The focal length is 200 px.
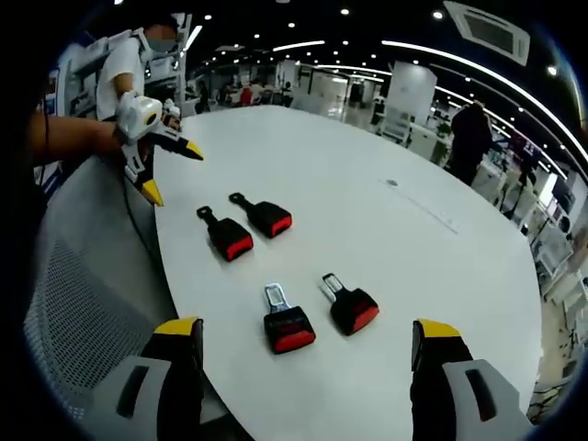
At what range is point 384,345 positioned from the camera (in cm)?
20.2

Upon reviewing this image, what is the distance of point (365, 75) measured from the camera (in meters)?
4.156

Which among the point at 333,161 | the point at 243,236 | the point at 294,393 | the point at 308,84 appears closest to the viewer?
the point at 294,393

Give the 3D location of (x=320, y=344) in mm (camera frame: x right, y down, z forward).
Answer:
(25, 141, 204)

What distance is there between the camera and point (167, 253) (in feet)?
0.906

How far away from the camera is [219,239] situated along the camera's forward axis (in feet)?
0.903

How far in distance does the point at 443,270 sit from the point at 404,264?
9.8cm

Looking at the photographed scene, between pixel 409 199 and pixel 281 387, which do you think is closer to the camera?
pixel 281 387

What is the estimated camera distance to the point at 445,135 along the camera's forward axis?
6.251 feet

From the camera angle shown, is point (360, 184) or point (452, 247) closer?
point (452, 247)

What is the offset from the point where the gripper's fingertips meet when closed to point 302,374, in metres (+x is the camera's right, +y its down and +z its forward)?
(0.000, 0.104, 0.048)

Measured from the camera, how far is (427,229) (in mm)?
394

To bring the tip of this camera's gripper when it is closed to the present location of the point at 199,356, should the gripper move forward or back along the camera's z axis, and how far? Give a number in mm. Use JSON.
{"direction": "back", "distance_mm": 53}

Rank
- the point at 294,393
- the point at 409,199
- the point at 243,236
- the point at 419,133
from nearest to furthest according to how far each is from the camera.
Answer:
the point at 294,393 → the point at 243,236 → the point at 409,199 → the point at 419,133

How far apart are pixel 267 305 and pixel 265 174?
0.366 m

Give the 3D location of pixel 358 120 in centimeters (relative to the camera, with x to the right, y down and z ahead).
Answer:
(141.4, -253.6, 401.5)

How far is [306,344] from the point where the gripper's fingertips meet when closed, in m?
0.103

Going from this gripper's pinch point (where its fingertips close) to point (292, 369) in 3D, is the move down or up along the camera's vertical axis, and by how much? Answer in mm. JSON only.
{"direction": "down", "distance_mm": 99}

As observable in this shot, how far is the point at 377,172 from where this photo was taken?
0.598 metres

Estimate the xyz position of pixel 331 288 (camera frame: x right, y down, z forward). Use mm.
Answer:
(44, 84, 257)

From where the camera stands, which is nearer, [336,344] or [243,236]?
[336,344]

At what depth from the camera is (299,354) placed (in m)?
0.193

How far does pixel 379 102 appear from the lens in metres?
3.971

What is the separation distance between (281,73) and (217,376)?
6.021m

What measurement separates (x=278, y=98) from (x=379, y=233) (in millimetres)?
4773

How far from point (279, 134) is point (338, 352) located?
2.849 ft

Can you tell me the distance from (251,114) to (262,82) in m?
4.727
